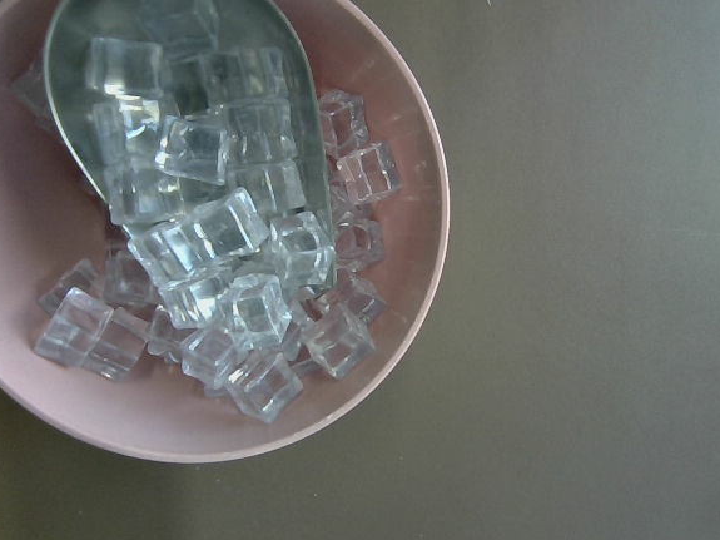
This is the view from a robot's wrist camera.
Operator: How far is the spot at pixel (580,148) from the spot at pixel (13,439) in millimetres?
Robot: Roughly 359 mm
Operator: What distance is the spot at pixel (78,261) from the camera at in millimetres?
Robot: Roughly 288 mm
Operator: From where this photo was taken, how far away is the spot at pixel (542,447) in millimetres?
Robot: Roughly 354 mm
